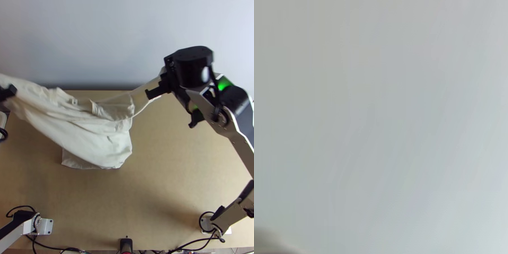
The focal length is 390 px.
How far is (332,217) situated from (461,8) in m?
0.384

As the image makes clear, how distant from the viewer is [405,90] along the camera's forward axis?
0.589 metres

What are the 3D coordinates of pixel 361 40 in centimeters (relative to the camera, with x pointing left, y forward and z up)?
(2.3, 55.2, 12.3)

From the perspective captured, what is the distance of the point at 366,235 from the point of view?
0.637 metres

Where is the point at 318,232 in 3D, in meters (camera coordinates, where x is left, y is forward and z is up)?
(0.096, 0.614, -0.170)

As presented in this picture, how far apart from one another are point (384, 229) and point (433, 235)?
0.310 ft

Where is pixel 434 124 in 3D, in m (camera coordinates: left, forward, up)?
(-0.085, 0.615, 0.004)

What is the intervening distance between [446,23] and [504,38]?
11.0cm

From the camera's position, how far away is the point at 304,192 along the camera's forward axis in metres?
0.589

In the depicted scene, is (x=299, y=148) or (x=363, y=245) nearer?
(x=299, y=148)

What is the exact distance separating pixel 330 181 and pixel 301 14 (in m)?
0.253

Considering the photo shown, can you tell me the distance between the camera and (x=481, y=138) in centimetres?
64.5

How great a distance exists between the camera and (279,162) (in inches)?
22.30

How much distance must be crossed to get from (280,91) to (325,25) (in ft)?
0.380

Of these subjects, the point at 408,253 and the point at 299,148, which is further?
the point at 408,253

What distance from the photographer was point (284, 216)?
0.592 metres

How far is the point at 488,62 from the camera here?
0.614 metres

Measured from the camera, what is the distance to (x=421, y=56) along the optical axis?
0.582m

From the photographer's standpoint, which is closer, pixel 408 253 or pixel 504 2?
pixel 504 2

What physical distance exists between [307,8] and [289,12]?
1.04 inches

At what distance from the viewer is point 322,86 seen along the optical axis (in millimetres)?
555
